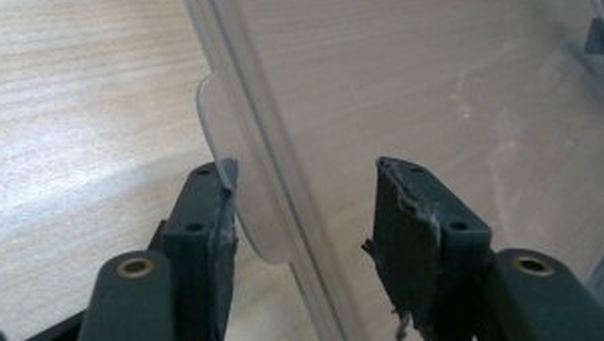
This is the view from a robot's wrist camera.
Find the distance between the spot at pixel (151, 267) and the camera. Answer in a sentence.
The spot at pixel (151, 267) is at a depth of 0.066 m.
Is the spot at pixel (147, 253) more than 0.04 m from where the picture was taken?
yes
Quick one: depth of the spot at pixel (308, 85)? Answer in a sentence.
The distance between the lens and the spot at pixel (308, 85) is 0.158 m.
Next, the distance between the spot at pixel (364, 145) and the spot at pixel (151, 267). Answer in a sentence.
The segment joining the spot at pixel (364, 145) and the spot at pixel (151, 267) has a length of 0.109 m.
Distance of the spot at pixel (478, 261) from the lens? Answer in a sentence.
The range from the camera to the spot at pixel (478, 261) is 0.072 m.
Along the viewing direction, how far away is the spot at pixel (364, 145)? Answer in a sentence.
The spot at pixel (364, 145) sits 0.162 m from the camera.
